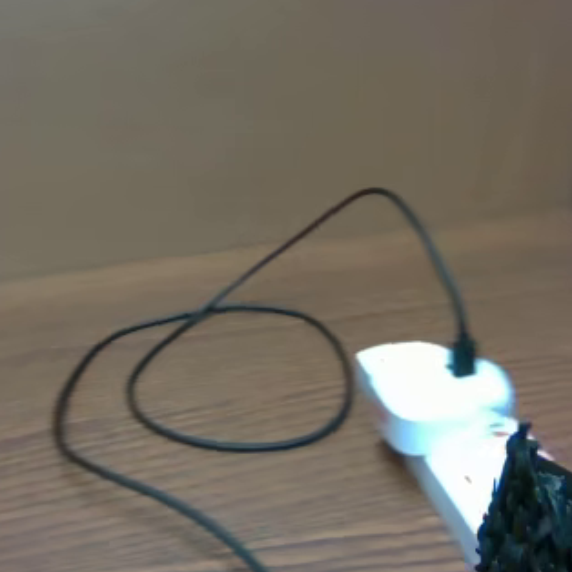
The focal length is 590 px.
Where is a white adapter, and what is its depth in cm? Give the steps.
Location: (445, 419)
Edges: (408, 464), (512, 394)
Size in pixels = √((512 - 408)² + (464 - 394)²) = 125 px
Real size ≈ 6.8 cm
Depth = focal length × real size / size in pixels = 590 × 6.8 / 125 = 32.1 cm
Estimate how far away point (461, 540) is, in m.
0.283
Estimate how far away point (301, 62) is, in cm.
58.0
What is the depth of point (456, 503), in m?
0.284
